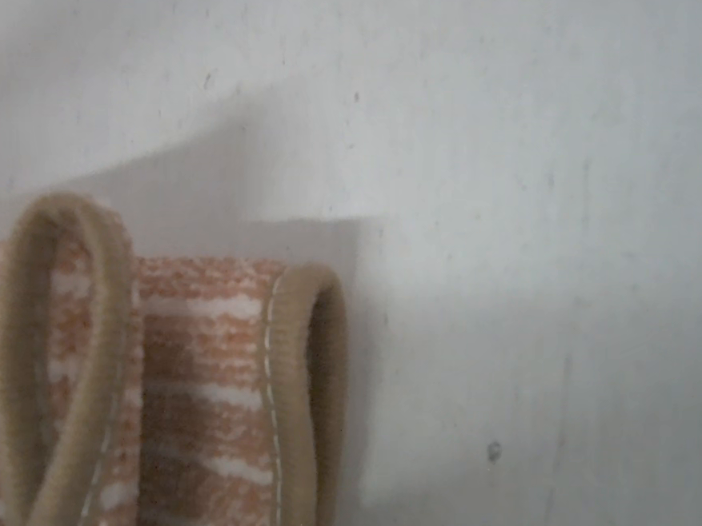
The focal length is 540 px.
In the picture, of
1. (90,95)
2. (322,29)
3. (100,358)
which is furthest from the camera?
(90,95)

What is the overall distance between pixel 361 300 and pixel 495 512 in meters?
0.037

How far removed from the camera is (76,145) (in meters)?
0.127

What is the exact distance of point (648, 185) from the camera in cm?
8.5

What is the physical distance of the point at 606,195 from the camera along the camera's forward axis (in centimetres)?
8.6

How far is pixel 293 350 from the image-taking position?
3.44 inches

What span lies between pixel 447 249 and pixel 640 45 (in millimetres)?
35

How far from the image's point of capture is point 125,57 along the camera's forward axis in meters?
0.124

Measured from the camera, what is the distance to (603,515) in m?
0.081

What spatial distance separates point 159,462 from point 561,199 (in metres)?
0.078

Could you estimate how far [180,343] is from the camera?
0.312 feet

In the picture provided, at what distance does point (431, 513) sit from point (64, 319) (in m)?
0.069

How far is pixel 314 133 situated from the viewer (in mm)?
103

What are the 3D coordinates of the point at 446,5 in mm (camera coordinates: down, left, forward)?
(-39, -14, 97)

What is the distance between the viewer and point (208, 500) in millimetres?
89

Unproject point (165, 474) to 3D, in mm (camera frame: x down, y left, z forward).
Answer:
(37, 35, 93)

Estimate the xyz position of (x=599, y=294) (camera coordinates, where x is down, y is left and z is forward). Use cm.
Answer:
(0.5, -3.3, 8.5)

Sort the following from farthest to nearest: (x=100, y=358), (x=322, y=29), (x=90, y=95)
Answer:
(x=90, y=95) > (x=322, y=29) > (x=100, y=358)

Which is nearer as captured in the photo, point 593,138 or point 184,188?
point 593,138

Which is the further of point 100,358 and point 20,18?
point 20,18

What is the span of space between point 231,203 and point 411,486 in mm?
60

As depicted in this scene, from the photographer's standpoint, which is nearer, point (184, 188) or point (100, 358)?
point (100, 358)

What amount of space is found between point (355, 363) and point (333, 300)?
0.037 feet
